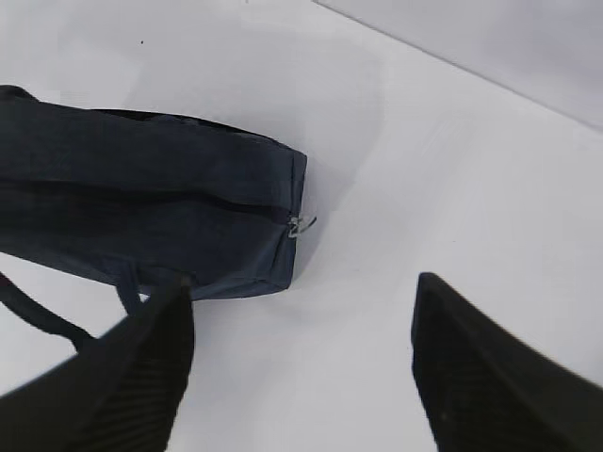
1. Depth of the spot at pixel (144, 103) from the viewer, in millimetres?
495mm
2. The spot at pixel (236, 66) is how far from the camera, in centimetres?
47.9cm
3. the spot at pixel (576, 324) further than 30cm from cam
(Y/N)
Y
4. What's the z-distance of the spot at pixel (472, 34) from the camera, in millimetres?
405mm
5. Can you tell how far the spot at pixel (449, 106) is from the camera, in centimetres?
41.8cm
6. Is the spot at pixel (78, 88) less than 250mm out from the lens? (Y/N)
N
